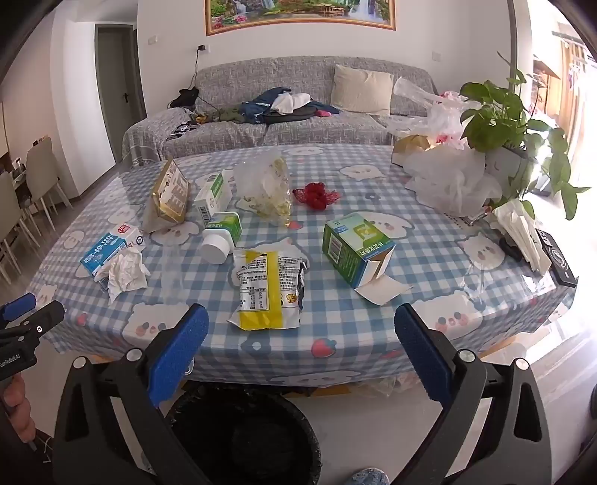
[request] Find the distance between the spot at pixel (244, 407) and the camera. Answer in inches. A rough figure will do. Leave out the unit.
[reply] 15
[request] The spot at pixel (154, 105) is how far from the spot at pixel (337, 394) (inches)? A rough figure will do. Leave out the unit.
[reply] 95
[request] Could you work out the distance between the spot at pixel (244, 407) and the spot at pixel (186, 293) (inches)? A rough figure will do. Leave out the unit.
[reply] 12
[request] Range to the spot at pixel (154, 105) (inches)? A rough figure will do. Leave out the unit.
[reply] 59
